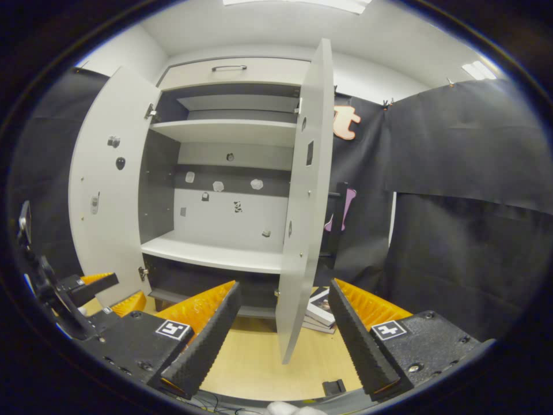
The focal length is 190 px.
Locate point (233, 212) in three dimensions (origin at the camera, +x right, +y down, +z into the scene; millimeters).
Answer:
(-178, 25, 748)

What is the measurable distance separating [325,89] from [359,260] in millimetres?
1116

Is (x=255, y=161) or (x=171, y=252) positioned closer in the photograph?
(x=171, y=252)

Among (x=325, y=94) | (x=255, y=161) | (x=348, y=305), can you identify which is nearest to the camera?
(x=348, y=305)

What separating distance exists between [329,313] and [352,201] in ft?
2.303

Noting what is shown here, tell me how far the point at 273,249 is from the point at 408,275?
76.1cm

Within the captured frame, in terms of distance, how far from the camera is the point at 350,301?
10.5cm

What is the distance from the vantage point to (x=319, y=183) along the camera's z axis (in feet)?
0.713

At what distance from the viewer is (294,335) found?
0.253 meters

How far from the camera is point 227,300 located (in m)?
0.114

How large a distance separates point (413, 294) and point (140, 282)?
1236 millimetres

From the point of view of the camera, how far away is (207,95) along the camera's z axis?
1.708 feet

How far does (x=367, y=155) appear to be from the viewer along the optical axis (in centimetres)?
97.2

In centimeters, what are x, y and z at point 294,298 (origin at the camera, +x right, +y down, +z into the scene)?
(3.0, 17.4, 27.7)

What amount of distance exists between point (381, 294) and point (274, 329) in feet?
2.560

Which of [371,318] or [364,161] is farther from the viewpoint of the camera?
[364,161]

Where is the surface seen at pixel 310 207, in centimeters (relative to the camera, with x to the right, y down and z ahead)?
(4.6, 0.0, 24.2)

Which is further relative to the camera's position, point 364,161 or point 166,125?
point 364,161

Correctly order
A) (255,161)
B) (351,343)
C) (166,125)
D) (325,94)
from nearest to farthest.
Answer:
(351,343) → (325,94) → (166,125) → (255,161)

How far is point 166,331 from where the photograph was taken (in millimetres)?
56

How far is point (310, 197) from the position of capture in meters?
0.248

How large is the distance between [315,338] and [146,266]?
2.264ft

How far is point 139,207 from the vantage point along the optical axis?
46.1cm
